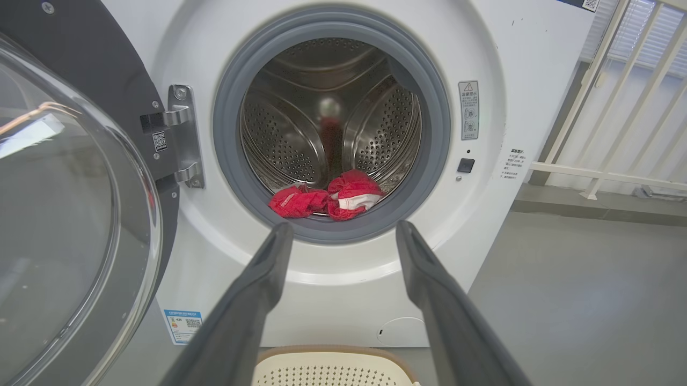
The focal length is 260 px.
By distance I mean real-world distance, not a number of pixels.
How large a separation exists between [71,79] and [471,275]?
586 millimetres

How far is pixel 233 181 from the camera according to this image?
1.272 ft

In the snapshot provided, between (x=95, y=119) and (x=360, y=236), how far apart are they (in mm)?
363

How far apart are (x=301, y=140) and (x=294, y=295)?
409 mm

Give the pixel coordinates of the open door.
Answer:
(70, 203)

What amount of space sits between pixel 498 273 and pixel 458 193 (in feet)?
2.033

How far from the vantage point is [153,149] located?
0.952ft

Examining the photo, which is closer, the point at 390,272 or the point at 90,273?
the point at 90,273

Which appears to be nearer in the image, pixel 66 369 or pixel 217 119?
pixel 66 369

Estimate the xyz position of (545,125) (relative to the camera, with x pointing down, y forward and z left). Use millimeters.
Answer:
(-88, 361, -285)

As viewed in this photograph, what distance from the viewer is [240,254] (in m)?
0.439

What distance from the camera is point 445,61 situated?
0.330m

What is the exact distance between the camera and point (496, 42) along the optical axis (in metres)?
0.308

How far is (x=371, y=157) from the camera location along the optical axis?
754mm

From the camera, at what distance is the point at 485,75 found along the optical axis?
33.9cm

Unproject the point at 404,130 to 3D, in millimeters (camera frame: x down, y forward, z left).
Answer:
(-157, 723, -171)

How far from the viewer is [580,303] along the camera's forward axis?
2.527 ft
